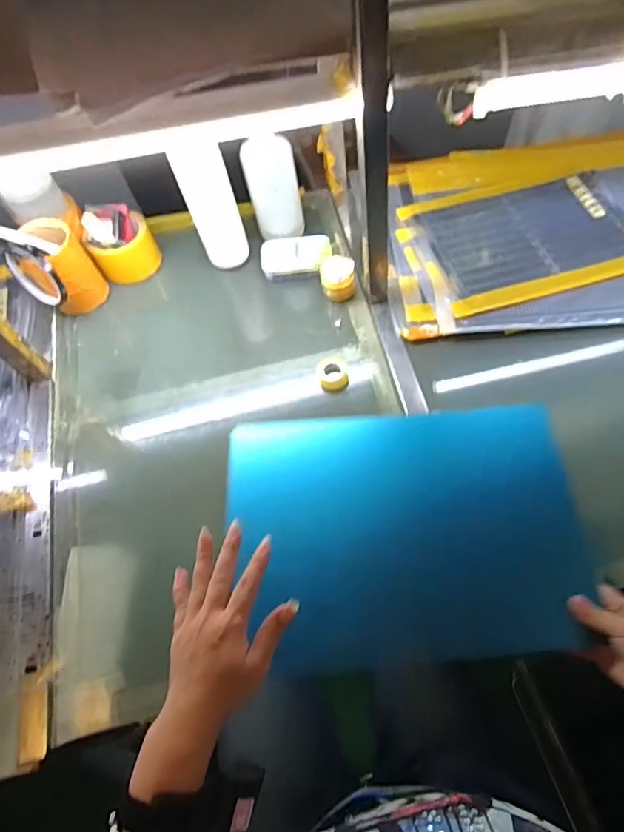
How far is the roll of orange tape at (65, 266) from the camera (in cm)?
71.7
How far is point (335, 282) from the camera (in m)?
0.721
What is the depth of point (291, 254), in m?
0.770
